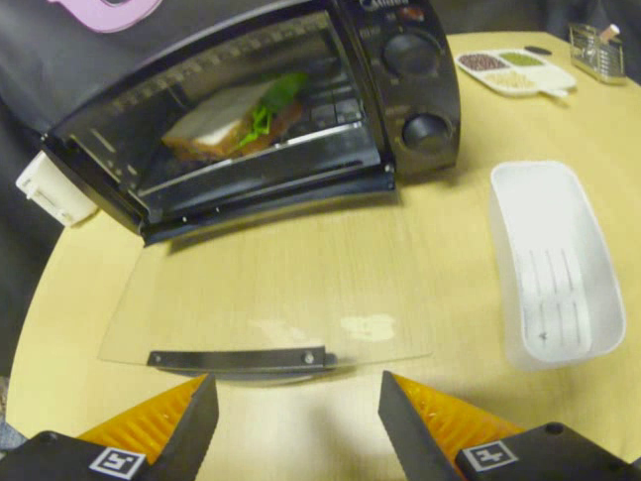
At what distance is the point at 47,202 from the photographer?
0.406 meters

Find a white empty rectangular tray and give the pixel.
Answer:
[556, 260]

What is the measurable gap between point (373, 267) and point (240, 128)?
16.5 cm

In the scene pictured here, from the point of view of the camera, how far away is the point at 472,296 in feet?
0.699

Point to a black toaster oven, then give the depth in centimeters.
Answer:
(392, 71), 17.7 centimeters

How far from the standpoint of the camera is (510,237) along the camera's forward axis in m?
0.180

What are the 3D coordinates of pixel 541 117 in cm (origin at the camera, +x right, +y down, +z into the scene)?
(25.9, -16.6, 28.7)

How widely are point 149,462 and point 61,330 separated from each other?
1.388ft

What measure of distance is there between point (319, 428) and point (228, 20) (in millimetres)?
314

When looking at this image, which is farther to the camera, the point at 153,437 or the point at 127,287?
the point at 127,287

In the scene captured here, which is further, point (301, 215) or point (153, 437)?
point (301, 215)

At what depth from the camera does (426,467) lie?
7.3cm

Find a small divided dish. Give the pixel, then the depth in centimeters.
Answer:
[516, 71], 33.9 centimeters

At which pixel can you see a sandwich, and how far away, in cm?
(239, 121), 23.9 cm

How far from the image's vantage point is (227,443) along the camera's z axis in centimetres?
19.8

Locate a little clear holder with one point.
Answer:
(595, 52)

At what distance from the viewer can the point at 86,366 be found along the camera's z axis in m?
0.284

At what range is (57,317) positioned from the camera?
13.87 inches

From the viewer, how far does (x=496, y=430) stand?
79 millimetres

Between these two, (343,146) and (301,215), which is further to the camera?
(301,215)

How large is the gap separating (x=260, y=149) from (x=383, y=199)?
0.119 m

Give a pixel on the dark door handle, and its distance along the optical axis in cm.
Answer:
(239,360), 19.7 cm

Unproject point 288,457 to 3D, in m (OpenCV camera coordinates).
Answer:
(-0.020, 0.177, 0.181)
